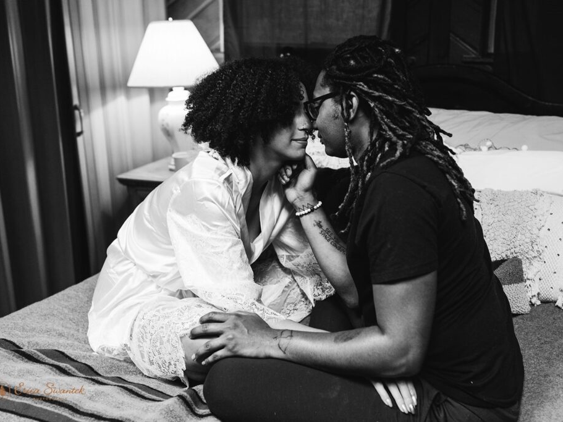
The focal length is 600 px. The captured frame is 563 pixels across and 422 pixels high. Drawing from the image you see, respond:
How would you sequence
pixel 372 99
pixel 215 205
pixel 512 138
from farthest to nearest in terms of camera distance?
pixel 512 138, pixel 215 205, pixel 372 99

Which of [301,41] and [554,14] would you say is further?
[301,41]

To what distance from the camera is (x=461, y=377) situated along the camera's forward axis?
105cm

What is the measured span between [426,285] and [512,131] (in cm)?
132

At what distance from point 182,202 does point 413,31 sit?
1453 mm

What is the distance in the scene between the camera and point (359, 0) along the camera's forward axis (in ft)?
8.17

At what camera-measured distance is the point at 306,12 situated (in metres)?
2.60

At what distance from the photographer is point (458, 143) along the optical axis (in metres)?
2.11

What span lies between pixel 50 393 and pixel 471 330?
0.82 meters

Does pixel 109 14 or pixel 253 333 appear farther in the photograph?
pixel 109 14

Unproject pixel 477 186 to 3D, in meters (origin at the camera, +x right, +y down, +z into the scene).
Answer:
(0.59, -0.07, 1.81)

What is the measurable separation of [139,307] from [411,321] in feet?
2.56

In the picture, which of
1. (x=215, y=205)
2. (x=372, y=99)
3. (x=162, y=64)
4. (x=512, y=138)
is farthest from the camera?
(x=162, y=64)

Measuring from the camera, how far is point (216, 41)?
2964 mm

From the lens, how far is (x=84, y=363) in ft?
4.58

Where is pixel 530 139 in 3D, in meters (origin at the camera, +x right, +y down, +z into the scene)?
(0.85, -0.25, 2.05)

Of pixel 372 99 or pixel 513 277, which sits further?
pixel 513 277

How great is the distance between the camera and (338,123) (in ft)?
3.97

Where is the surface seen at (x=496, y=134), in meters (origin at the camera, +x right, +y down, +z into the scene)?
(0.75, -0.27, 2.10)

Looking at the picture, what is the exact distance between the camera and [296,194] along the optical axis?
5.11 feet

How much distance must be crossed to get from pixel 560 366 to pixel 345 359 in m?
0.59

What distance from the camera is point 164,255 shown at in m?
1.58

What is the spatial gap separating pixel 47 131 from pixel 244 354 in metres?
1.58
